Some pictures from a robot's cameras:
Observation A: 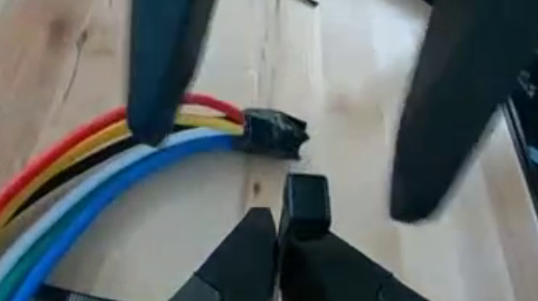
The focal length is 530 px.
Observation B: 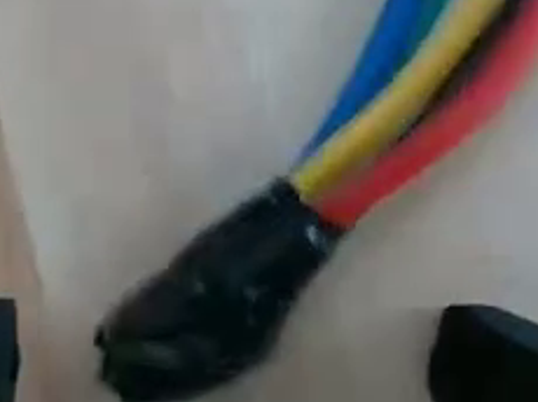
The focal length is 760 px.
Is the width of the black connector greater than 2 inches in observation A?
no
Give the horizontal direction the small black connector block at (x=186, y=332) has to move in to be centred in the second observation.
right
